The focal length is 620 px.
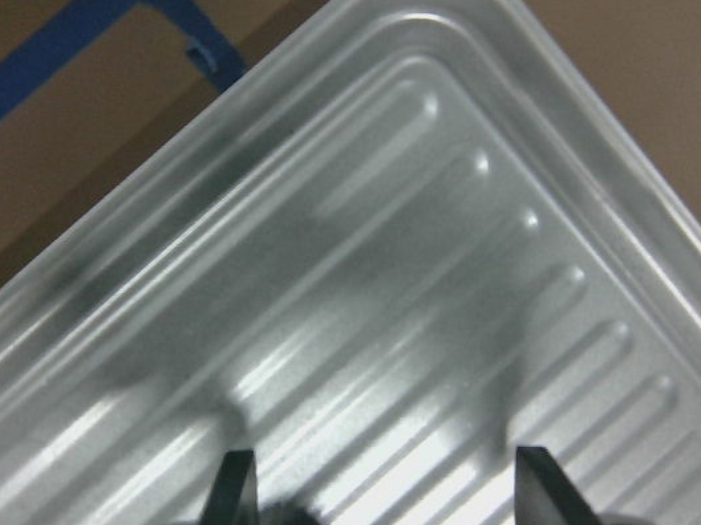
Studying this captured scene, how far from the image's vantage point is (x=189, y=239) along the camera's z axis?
14.6cm

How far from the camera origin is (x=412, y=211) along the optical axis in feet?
0.499

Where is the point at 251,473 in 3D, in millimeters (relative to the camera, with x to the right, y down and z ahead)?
(-23, 50, 145)

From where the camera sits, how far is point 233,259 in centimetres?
14.8

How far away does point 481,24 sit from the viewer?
14.5 centimetres

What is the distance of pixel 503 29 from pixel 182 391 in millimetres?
115

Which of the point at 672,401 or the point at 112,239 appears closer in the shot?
the point at 112,239

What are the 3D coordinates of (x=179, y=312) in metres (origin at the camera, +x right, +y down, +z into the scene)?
(-0.041, 0.012, 0.148)

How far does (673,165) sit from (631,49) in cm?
3.1

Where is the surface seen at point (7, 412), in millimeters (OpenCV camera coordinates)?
(-81, 36, 145)

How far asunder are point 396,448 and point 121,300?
77 millimetres

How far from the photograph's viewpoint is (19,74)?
0.140 meters

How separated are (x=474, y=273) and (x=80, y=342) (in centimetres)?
9.7

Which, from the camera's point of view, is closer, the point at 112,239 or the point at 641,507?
the point at 112,239

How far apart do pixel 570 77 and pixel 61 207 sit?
0.122 m

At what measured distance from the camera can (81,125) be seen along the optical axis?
143 mm

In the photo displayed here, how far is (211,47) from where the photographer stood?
0.476ft

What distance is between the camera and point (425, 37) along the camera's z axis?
0.148 m

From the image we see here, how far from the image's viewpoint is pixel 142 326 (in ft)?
0.482

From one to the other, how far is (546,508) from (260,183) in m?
0.096
